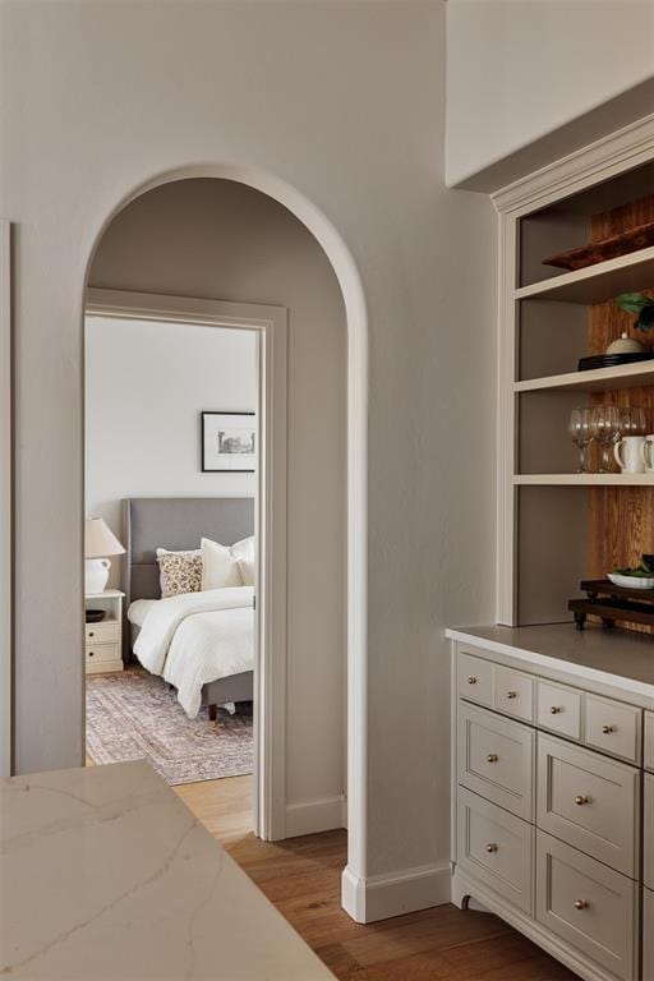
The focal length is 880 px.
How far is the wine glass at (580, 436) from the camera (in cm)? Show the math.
Edges: (578, 408), (582, 473)
Actual size ≈ 20.5 cm
Apparent size = √((582 - 578)² + (473 - 408)²) = 65 px
Distance = focal length · actual size / apparent size = 880 · 20.5 / 65 = 277.5 cm
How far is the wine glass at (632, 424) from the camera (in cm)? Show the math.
Edges: (632, 407), (632, 436)
Actual size ≈ 9.1 cm
Apparent size = 436 - 407 = 29 px
Distance = focal length · actual size / apparent size = 880 · 9.1 / 29 = 276.1 cm
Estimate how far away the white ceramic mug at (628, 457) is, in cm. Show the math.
Edges: (630, 435), (630, 474)
Actual size ≈ 11.7 cm
Apparent size = 474 - 435 = 39 px
Distance = focal length · actual size / apparent size = 880 · 11.7 / 39 = 264.0 cm
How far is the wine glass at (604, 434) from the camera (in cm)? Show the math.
Edges: (605, 404), (605, 472)
Actual size ≈ 21.3 cm
Apparent size = 472 - 404 = 68 px
Distance = focal length · actual size / apparent size = 880 · 21.3 / 68 = 275.6 cm
